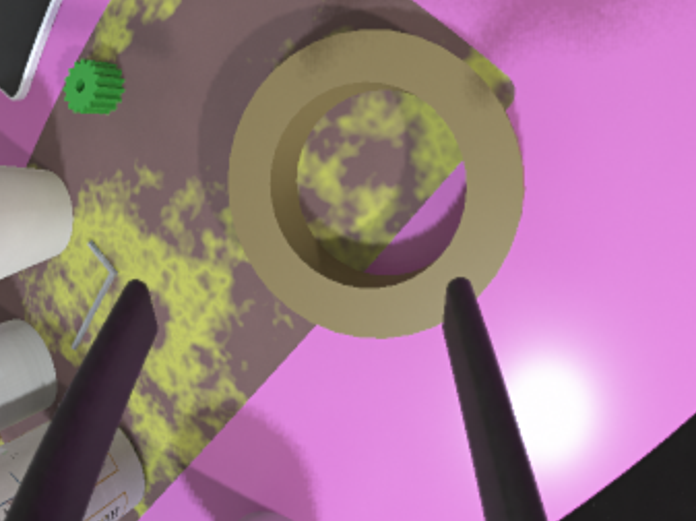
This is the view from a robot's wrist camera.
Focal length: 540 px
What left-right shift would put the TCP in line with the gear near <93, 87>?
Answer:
left: 12 cm
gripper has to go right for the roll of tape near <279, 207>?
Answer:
no
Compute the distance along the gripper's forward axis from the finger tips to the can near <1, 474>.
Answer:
5 cm
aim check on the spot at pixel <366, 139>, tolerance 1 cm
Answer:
no
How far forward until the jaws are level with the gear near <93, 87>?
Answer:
17 cm
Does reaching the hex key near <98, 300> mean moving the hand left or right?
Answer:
left
